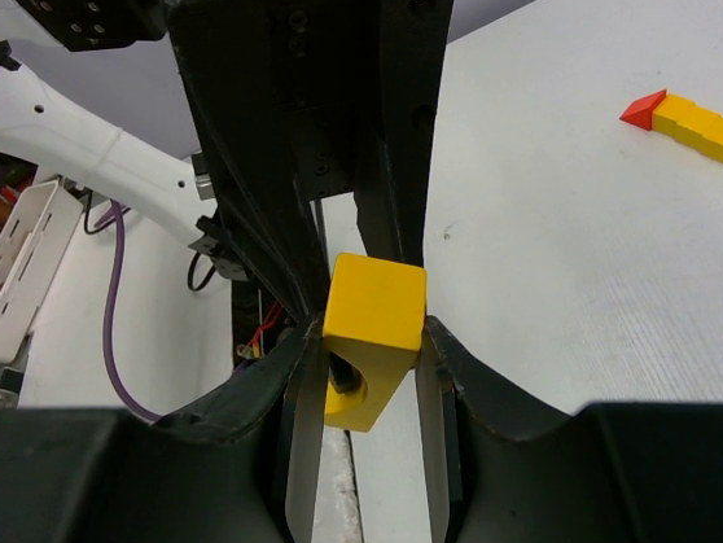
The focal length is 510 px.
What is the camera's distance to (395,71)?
0.140 m

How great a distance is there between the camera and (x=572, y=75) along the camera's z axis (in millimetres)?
545

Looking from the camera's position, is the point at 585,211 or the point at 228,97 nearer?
the point at 228,97

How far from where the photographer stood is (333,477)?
46.9 cm

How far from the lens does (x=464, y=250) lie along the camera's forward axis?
20.11 inches

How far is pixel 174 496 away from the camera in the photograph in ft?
0.155

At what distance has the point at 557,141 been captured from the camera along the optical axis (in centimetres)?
51.7

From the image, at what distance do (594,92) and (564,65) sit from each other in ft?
0.187

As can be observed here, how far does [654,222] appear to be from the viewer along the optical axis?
17.19 inches

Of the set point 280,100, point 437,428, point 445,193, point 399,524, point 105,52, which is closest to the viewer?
point 437,428

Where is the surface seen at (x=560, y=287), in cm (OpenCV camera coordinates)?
(17.7, 1.4, 45.0)

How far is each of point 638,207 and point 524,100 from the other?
0.187 meters

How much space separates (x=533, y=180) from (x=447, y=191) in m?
0.091

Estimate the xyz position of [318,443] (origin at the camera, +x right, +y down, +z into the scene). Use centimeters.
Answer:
(-1.0, 4.0, 11.9)

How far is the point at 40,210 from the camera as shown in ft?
3.079

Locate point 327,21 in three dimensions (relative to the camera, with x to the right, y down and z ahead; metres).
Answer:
(-0.010, -0.070, 0.139)

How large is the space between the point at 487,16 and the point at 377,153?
624 millimetres

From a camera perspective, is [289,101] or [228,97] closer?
[228,97]

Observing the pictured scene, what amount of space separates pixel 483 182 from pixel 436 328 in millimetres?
439

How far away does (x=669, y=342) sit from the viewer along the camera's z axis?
0.392 meters

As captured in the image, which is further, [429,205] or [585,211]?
[429,205]

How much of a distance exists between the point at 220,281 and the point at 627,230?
465 mm

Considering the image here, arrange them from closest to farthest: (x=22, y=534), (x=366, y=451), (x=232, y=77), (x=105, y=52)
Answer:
(x=22, y=534) → (x=232, y=77) → (x=366, y=451) → (x=105, y=52)
